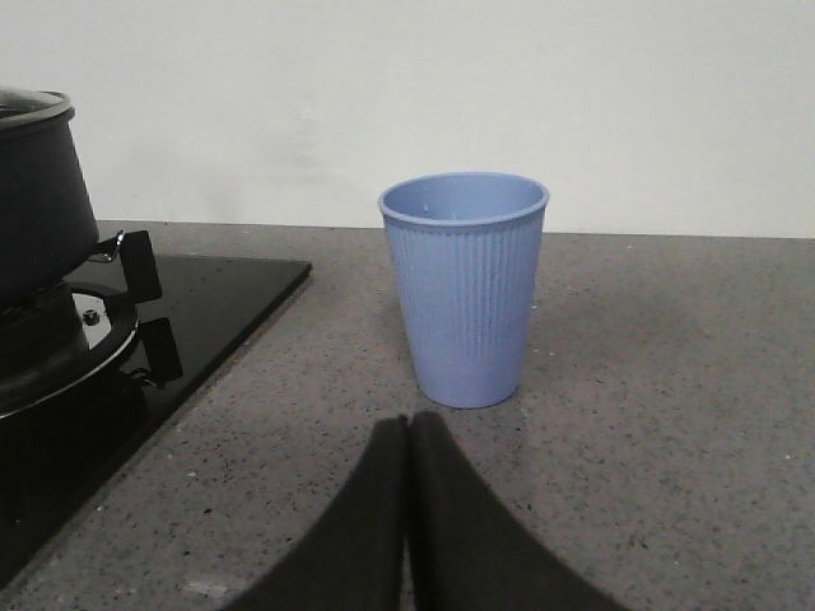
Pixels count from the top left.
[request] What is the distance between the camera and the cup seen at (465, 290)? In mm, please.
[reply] 275 mm
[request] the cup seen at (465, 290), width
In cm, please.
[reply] 6 cm
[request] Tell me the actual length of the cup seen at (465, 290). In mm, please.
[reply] 123 mm
